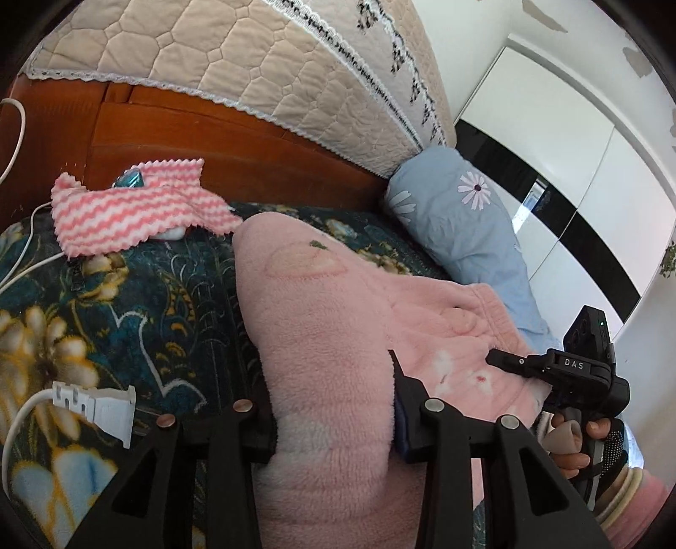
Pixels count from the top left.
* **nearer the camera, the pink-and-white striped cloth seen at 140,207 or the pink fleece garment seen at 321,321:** The pink fleece garment.
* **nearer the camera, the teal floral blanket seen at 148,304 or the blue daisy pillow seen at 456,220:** The teal floral blanket.
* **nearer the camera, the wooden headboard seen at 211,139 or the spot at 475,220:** The wooden headboard seen at 211,139.
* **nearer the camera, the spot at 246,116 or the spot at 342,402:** The spot at 342,402.
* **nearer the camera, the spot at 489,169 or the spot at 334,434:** The spot at 334,434.
